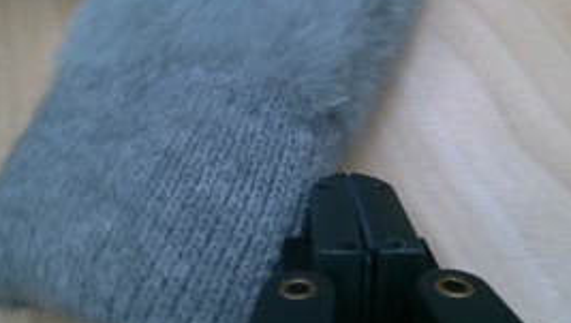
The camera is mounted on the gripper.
If I'm looking through this camera, how far away is the point at (69, 127)?
5.1 inches.

If I'm looking through this camera, how far away is the point at (208, 9)?
6.1 inches.

If I'm looking through this camera, how far away is the point at (118, 103)?
5.2 inches.

If I'm looking through this camera, how far away is the point at (315, 26)?
5.3 inches.

If I'm looking through this camera, how far away is the point at (54, 69)?
6.1 inches.

If I'm looking through this camera, how far away is the point at (80, 41)?
6.2 inches.

How long would a straight line from the point at (315, 26) to the point at (208, 9) be?
1.5 inches.

